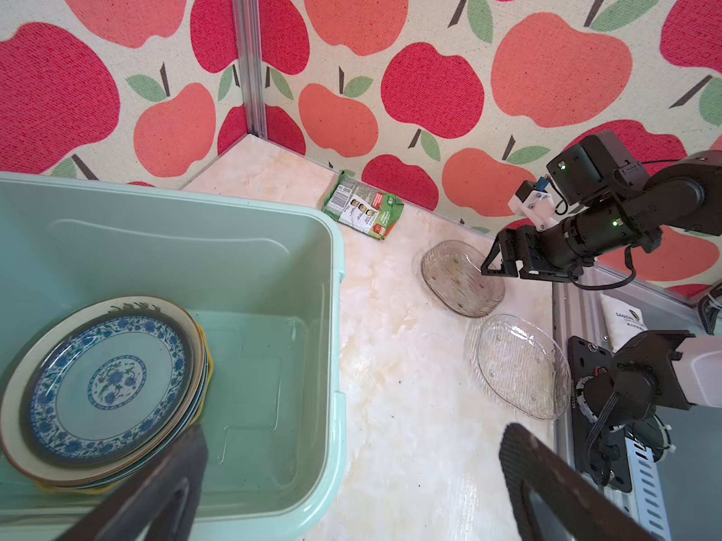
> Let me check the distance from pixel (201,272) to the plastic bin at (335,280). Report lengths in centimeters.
20.0
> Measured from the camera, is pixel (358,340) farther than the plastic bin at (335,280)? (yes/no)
Yes.
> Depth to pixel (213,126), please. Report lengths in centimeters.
60.8
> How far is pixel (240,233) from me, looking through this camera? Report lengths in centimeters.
32.9
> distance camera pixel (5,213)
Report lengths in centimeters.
28.2
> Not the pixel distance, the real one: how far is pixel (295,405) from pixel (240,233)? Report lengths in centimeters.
21.6
